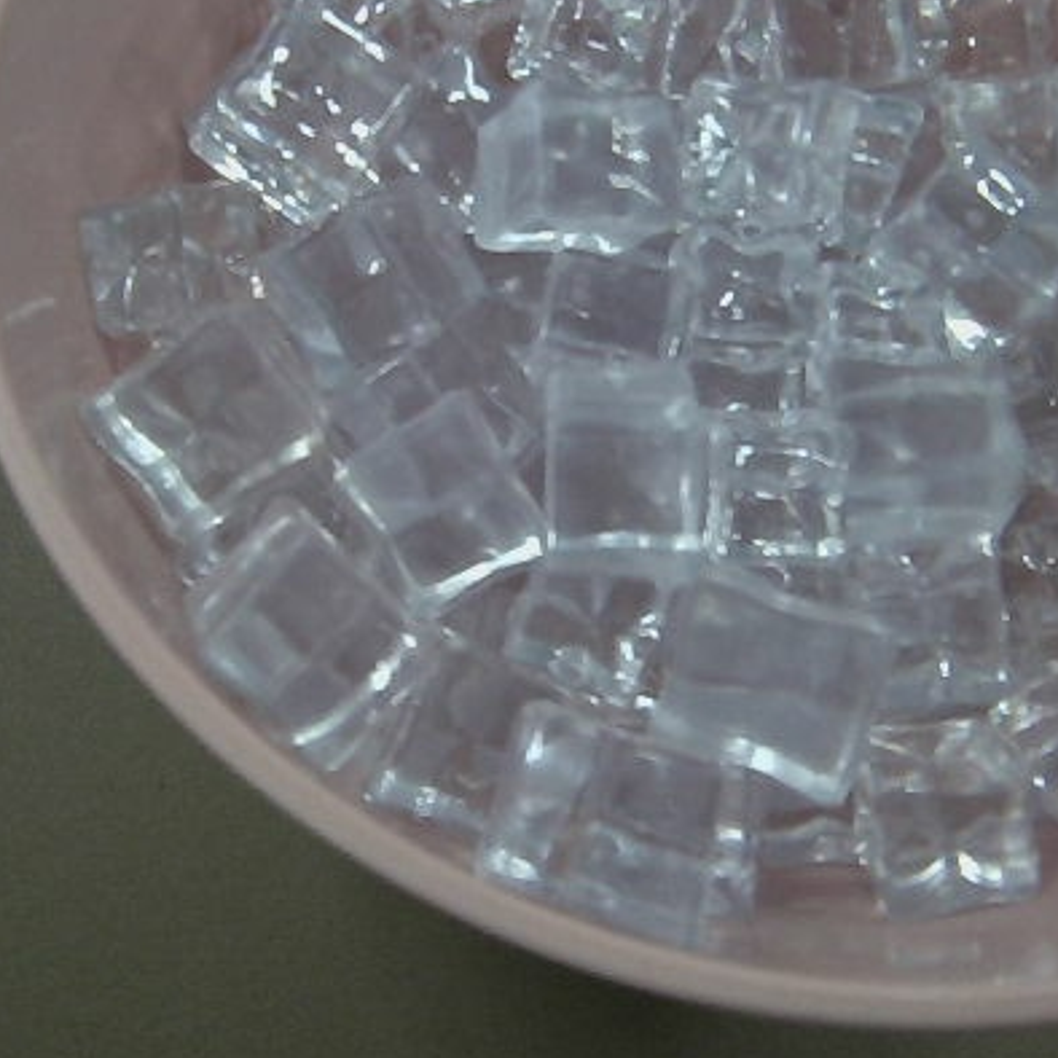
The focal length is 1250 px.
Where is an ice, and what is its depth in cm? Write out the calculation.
Location: (299, 635)
Edge pixels: (227, 561), (384, 719)
Apparent span = √((384 - 227)² + (719 - 561)²) = 223 px
True span ≈ 2.6 cm
Depth = focal length × true span / apparent span = 1250 × 2.6 / 223 = 14.6 cm
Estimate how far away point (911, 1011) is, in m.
0.107
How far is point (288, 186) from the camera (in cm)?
18.2
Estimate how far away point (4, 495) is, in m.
0.226
